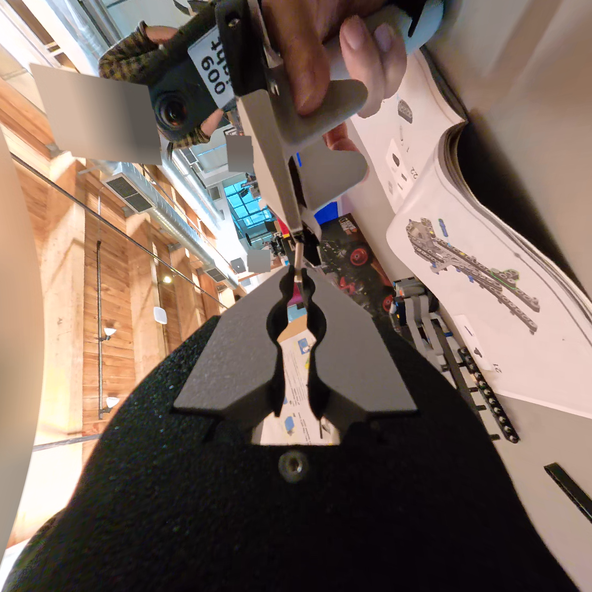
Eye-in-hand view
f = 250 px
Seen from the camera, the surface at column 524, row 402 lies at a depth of 19.5 cm.
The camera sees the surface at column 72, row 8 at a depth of 383.6 cm.
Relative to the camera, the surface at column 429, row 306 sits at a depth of 27.3 cm.
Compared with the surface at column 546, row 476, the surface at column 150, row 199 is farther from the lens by 350.8 cm.
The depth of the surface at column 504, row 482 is 5.1 cm.
